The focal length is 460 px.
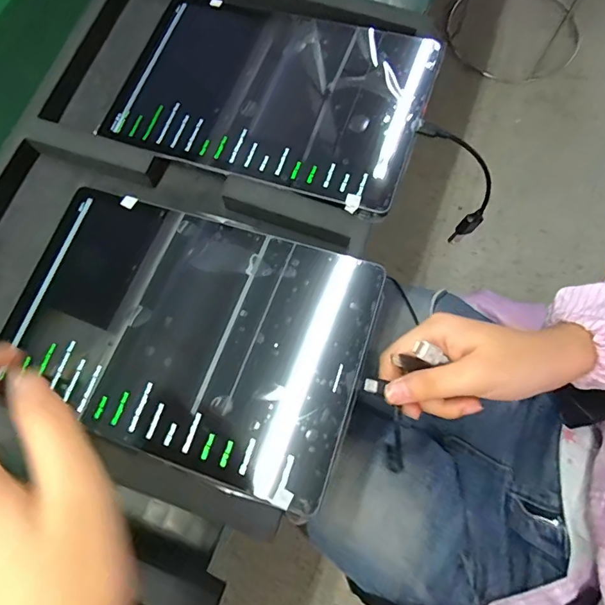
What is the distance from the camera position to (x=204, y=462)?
305 mm

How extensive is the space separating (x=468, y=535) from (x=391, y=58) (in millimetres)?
426

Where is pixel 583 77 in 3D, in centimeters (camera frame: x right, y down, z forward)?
(78.7, -63.3, 123.9)

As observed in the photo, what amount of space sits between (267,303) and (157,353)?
8.3cm

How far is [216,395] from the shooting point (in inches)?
12.42

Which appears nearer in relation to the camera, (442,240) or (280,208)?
(280,208)

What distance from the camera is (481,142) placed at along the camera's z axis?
3.903ft

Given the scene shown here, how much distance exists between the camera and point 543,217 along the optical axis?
1154 millimetres

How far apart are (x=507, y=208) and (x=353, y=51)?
934mm

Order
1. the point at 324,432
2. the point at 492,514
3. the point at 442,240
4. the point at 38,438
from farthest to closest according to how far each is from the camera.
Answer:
1. the point at 442,240
2. the point at 492,514
3. the point at 324,432
4. the point at 38,438

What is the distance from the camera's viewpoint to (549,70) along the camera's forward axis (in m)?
1.241

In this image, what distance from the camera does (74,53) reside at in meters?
0.415

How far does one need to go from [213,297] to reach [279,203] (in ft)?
0.284

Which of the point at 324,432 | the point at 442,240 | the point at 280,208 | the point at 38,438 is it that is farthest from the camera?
the point at 442,240

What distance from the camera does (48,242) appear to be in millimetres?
363

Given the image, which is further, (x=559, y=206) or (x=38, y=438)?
(x=559, y=206)

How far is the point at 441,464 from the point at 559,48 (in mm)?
1312

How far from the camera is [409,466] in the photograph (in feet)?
1.571

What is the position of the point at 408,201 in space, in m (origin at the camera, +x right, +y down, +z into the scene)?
(0.263, -0.254, 1.131)

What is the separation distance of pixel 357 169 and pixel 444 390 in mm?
170

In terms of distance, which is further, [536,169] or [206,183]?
[536,169]

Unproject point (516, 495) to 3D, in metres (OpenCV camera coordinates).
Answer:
(0.191, 0.170, 0.428)

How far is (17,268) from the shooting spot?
0.358 m
